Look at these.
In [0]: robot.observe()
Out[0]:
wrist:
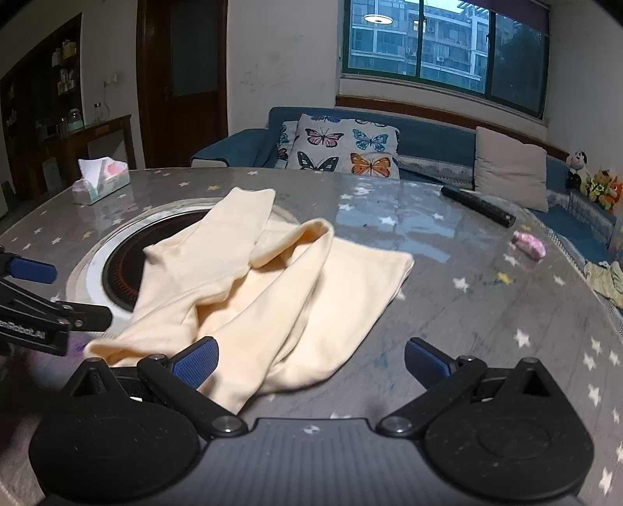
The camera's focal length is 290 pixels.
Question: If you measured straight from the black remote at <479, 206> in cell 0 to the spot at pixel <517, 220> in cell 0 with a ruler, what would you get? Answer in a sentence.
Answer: I get 97 mm.

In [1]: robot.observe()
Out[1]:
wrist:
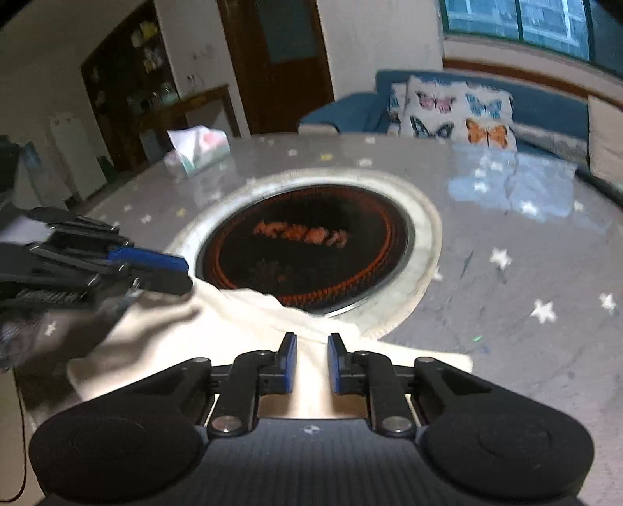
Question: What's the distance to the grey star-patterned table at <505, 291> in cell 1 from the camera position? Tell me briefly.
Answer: Around 193 mm.

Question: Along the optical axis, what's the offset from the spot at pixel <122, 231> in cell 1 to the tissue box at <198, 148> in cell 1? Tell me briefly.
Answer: 112 mm farther.

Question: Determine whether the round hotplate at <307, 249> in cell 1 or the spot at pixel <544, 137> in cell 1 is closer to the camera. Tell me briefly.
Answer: The round hotplate at <307, 249> in cell 1, I think.

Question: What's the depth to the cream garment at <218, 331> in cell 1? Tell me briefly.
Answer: 189 mm from the camera.

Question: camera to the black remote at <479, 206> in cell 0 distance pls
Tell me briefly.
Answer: 472 mm or so.

